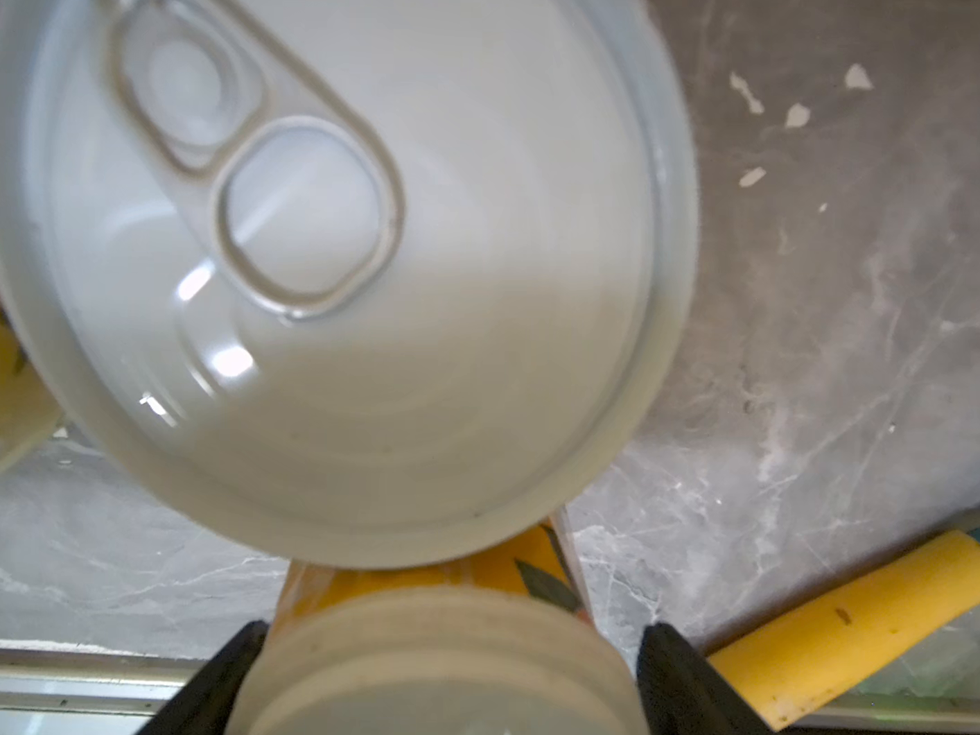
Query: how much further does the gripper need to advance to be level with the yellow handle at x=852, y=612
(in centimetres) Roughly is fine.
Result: ~4 centimetres.
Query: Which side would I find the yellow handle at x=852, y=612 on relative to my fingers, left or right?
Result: Right.
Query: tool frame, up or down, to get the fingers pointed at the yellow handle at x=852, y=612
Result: Down.
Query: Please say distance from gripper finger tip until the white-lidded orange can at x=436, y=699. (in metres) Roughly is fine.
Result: ~0.04 metres.
